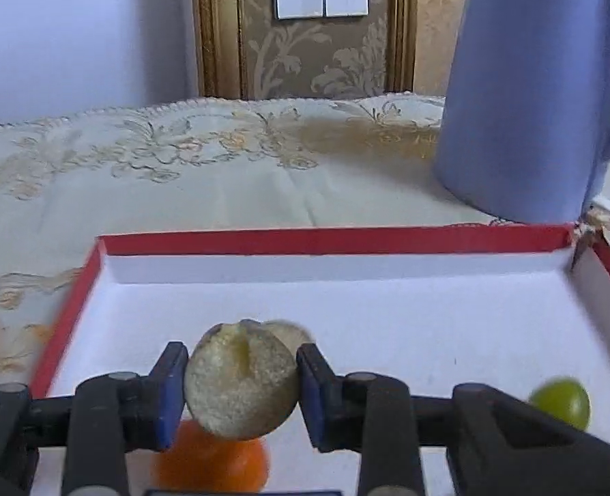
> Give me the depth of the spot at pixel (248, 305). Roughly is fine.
12 in
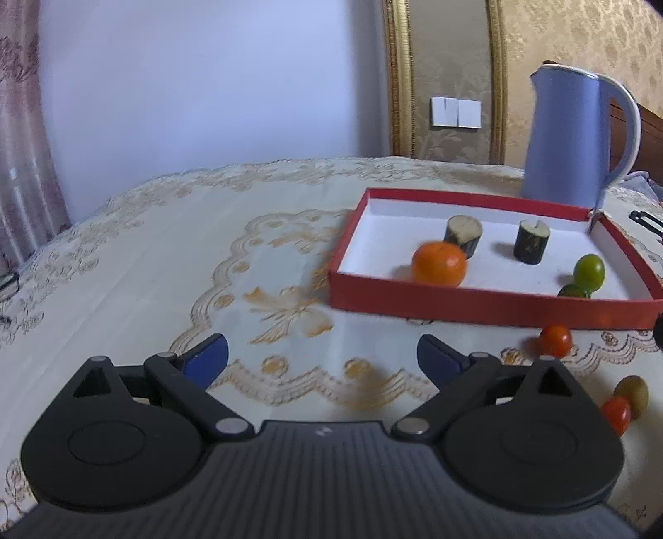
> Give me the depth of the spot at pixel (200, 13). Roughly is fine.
26 in
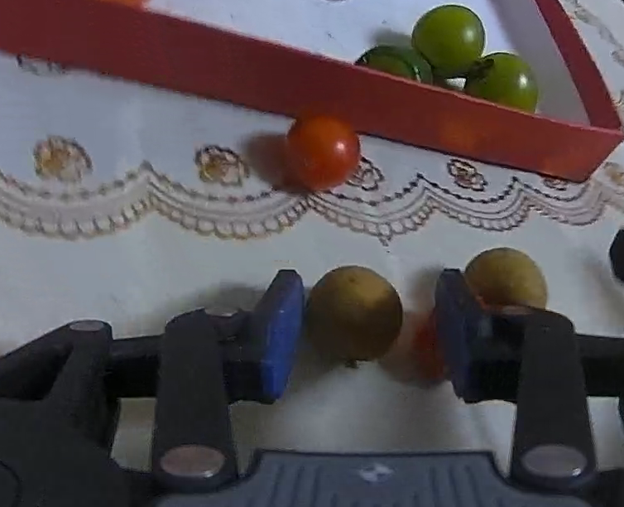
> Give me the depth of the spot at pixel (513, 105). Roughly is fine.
10 in
